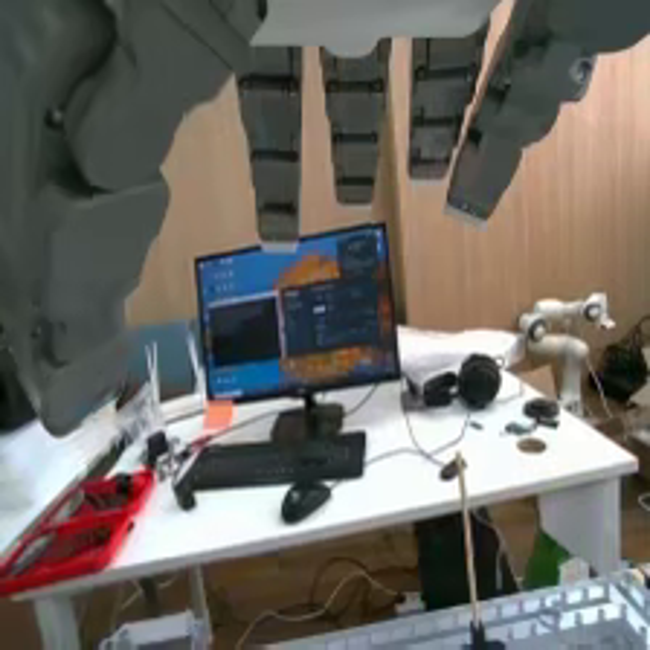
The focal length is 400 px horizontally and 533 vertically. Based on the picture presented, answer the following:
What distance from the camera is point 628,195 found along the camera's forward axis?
2655 mm

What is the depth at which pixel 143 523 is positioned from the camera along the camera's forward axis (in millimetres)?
837

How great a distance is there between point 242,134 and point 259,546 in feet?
7.62

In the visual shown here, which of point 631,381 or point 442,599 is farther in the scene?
point 631,381

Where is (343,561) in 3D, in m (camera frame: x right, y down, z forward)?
(0.067, 0.825, 1.820)

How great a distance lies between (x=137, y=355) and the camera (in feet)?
8.21

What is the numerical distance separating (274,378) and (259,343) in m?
0.08

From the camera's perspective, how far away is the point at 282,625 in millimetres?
1576

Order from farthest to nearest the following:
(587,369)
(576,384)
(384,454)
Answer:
(587,369), (576,384), (384,454)

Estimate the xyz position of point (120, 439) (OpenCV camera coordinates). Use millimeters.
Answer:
(-702, 295, 1328)

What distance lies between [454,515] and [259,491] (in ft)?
1.90

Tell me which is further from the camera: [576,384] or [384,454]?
[576,384]

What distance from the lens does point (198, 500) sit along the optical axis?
0.88 m

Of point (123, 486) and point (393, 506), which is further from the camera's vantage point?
point (123, 486)

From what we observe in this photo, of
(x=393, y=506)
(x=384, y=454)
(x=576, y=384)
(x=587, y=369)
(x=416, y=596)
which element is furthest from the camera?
(x=587, y=369)

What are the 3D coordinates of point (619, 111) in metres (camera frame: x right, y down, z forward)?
(1.890, -1.039, 2.568)

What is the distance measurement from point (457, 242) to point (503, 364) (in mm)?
1518

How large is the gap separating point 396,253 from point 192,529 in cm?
212.1

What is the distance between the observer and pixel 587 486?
761 mm

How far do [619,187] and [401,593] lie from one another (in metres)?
2.46

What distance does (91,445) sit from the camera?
3.915ft

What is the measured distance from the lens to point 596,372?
279.6 cm

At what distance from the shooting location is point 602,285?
8.893ft
